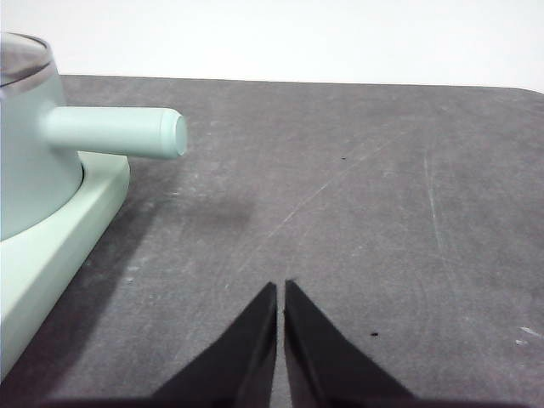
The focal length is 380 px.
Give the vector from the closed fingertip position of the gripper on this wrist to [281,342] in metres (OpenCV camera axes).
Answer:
(0.001, 0.058, 0.118)

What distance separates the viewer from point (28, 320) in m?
0.20

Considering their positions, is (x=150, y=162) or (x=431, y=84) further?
(x=431, y=84)

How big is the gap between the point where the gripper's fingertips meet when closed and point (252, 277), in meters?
0.17

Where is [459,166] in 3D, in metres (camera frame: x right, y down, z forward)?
(0.206, -0.042, 0.439)

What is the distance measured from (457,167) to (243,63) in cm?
40.8

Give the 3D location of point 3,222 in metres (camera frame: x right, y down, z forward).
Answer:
(-0.163, 0.012, 0.228)

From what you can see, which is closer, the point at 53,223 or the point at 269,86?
the point at 53,223

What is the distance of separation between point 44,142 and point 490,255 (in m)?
0.33

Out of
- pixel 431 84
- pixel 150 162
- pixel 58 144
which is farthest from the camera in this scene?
pixel 431 84

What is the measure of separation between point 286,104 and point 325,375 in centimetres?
55.2

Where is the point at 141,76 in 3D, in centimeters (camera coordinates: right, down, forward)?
(-24.4, -22.4, 68.5)

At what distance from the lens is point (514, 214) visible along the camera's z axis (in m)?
0.36

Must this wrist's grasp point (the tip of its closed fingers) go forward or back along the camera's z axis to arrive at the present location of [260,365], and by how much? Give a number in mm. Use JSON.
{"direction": "back", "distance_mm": 37}

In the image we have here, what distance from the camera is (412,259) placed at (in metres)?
0.31

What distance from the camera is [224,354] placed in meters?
0.08

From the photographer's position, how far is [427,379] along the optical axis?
0.22 meters

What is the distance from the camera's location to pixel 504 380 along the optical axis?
0.734 ft

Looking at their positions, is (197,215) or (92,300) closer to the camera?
(92,300)

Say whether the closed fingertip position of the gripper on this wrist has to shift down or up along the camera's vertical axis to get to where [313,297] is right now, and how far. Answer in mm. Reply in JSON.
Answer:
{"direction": "down", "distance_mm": 38}

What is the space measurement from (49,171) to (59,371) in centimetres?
12.1

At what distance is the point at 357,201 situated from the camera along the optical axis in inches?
14.72

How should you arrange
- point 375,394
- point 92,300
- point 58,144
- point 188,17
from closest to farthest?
point 375,394, point 58,144, point 92,300, point 188,17

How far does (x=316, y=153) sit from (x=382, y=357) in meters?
0.27

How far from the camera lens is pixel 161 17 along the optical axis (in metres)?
0.64

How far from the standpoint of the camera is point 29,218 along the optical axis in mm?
239

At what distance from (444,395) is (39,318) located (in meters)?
0.23
